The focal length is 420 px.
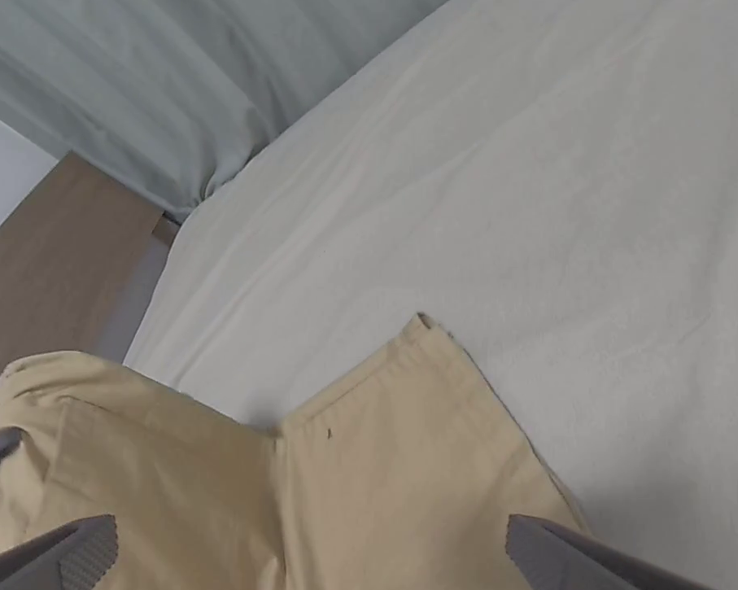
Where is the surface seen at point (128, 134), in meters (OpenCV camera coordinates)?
(-0.752, -0.523, 1.166)

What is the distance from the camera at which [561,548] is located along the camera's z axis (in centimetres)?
7.5

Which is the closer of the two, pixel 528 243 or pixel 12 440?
pixel 12 440

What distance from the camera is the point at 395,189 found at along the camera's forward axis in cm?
53.4

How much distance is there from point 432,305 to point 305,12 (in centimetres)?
95.5

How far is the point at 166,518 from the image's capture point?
24.3 centimetres

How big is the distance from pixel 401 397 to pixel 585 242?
184mm

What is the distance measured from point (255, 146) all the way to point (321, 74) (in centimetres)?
29.3

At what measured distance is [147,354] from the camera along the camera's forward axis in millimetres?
845

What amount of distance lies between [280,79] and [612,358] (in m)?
1.12

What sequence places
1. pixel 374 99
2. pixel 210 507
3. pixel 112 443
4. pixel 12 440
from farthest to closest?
1. pixel 374 99
2. pixel 210 507
3. pixel 112 443
4. pixel 12 440

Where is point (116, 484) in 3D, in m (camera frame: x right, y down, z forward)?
(-0.160, 0.122, 0.225)

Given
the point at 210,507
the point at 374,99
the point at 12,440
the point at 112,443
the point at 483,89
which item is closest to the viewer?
the point at 12,440

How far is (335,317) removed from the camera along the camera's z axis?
0.46m

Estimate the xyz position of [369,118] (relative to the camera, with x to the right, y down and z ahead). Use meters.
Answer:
(0.007, -0.324, 0.748)

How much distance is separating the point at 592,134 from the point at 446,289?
19.6 centimetres

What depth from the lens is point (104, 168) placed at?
3.970 ft

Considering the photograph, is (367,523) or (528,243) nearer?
(367,523)

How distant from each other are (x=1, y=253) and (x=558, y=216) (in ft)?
4.09

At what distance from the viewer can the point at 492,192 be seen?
0.40 metres

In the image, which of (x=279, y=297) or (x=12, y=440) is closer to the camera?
(x=12, y=440)

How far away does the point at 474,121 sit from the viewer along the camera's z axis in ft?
1.64

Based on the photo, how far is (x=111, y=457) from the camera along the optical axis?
0.23 metres
